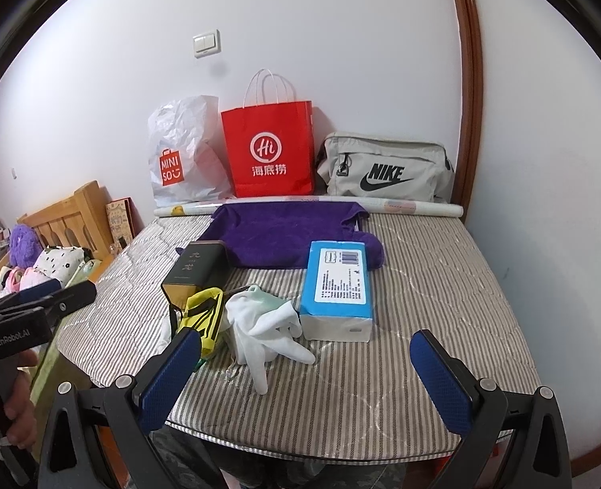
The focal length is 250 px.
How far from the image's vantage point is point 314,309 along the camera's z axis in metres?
0.28

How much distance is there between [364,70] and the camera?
22.16 inches

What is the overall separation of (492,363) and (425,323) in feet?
0.42

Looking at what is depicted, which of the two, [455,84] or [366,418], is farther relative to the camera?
[455,84]

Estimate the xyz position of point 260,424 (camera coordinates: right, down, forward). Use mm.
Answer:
(-47, 201, 220)

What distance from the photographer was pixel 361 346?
0.30m

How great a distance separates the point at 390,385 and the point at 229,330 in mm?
215

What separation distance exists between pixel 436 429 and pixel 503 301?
28.1 centimetres

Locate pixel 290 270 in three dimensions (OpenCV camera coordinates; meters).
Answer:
(-0.019, 0.046, 0.443)

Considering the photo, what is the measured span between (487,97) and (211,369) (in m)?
0.91

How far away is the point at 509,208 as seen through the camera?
0.46 metres

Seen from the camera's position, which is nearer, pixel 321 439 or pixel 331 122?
pixel 321 439

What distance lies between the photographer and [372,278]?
409 mm

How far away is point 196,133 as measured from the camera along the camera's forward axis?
0.58m

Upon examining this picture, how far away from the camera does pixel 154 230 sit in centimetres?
62.5

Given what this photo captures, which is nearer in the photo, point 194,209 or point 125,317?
point 125,317

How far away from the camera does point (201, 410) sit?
0.23 meters

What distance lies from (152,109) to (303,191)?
2.054 feet

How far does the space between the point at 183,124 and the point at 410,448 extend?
80.6 centimetres

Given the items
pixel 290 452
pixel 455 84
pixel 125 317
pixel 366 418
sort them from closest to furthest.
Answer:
pixel 290 452, pixel 366 418, pixel 125 317, pixel 455 84

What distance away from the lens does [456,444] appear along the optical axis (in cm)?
16.4

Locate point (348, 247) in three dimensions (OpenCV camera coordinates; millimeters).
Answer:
(77, 4, 385)

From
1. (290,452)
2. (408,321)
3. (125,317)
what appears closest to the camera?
(290,452)
